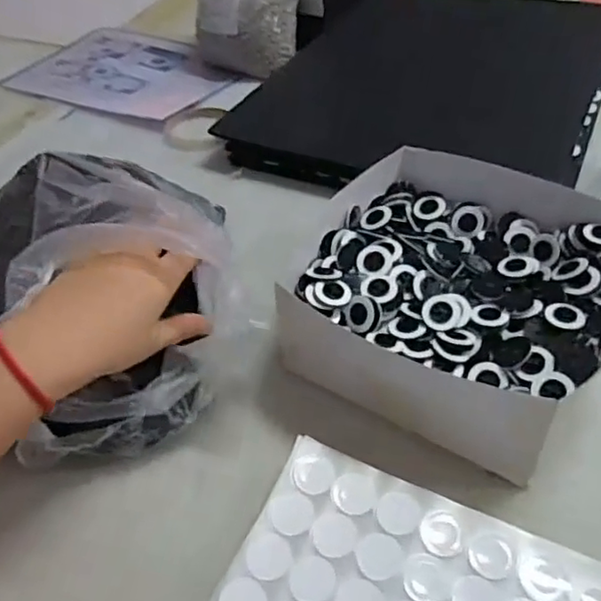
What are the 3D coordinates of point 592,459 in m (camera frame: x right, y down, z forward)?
(0.199, 0.108, 0.412)

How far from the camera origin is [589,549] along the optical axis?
0.36 m

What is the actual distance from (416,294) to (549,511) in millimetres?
171

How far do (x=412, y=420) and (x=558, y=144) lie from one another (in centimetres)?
36.9

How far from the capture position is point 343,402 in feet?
1.43

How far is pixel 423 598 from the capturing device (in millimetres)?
338

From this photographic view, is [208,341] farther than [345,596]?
Yes

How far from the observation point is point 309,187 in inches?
26.10

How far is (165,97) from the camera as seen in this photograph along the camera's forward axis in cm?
80.6

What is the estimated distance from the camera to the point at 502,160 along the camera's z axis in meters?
0.63

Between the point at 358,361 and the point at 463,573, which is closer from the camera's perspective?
the point at 463,573

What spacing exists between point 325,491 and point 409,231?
23.3 cm

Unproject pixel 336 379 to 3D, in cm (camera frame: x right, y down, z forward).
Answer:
(2.6, 5.6, 43.3)

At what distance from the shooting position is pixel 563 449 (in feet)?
1.36

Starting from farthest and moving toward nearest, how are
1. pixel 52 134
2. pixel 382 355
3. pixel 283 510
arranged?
pixel 52 134, pixel 382 355, pixel 283 510

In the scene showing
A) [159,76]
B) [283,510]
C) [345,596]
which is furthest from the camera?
[159,76]

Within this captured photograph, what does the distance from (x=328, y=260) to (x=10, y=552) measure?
29.9 centimetres

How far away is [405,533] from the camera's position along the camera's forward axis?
1.193ft

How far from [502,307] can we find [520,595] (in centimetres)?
19.3

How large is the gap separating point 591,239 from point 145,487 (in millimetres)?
373

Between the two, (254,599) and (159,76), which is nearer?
(254,599)

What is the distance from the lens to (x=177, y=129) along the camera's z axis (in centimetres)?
73.9

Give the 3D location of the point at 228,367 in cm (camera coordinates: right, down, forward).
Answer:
(-5.3, 5.0, 45.6)
